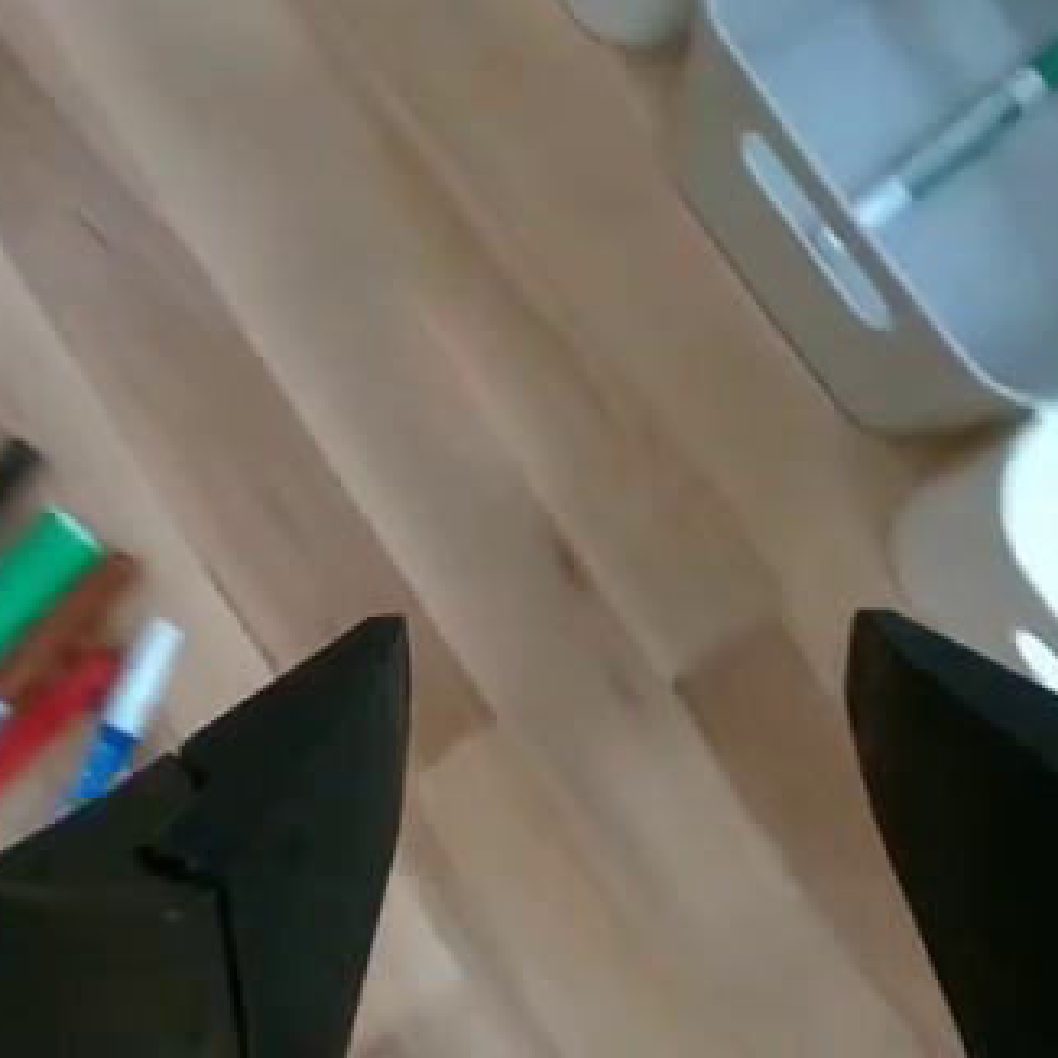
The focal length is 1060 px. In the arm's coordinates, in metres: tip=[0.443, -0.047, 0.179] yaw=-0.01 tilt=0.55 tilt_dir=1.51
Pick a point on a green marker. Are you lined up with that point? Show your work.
Green marker: at (994, 102)
Where the gripper would land: (559, 673)
Error right in the image ≈ 0.133 m
Error up in the image ≈ 0.175 m
Image right, in the arm's axes = (cos(yaw), sin(yaw)) = (cos(-0.01), sin(-0.01)) = (1.000, -0.010)
Image up, in the arm's axes = (-sin(yaw), cos(yaw)) = (0.010, 1.000)
Move = error right * image right + error up * image up = 0.133 * (1.000, -0.010) + 0.175 * (0.010, 1.000) = (0.135, 0.174) m
Goal = tip + move = (0.443, -0.047) + (0.135, 0.174) = (0.578, 0.127) m
Length of the move = sqrt(0.135^2 + 0.174^2) = 0.220 m
Lined up (within 0.02 m)? 0.220 >= 0.02, so no
